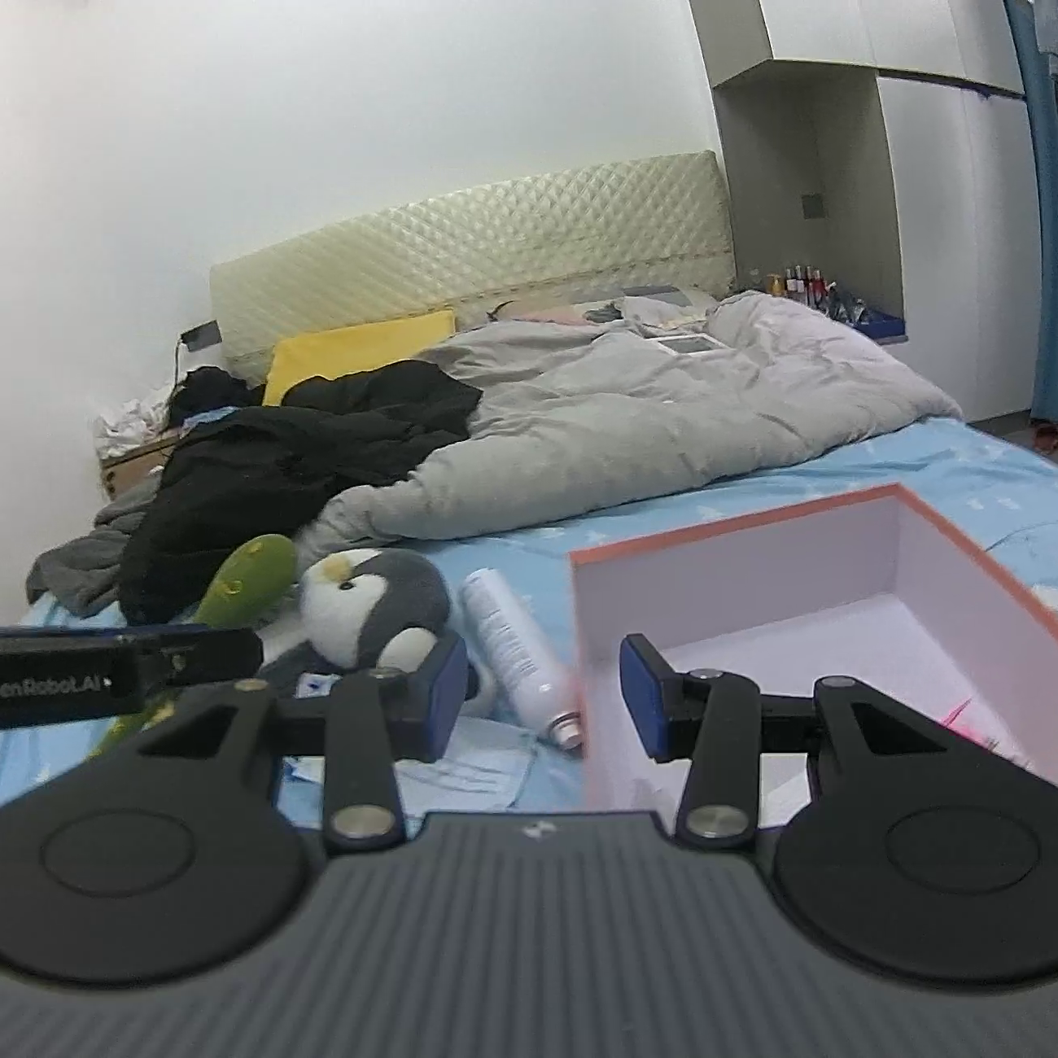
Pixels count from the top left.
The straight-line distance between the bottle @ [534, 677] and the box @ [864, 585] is 31 centimeters.
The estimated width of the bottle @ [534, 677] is 5 centimeters.
